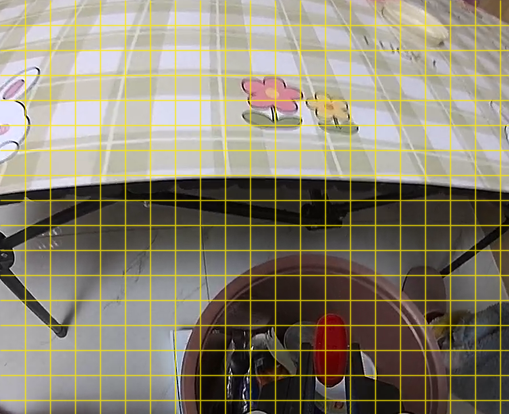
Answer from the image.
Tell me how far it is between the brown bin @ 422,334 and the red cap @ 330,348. about 10.7 inches
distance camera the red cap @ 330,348 about 4.3 inches
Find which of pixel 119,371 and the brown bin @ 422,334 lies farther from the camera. pixel 119,371
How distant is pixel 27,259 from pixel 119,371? about 12.0 inches
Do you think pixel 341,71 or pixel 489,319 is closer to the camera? pixel 341,71
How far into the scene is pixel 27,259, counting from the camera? about 24.5 inches
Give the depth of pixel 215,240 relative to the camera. about 28.5 inches
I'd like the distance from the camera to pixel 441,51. about 14.2 inches
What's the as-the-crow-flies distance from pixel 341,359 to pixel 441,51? about 15.9 inches
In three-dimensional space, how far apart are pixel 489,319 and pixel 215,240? about 20.8 inches
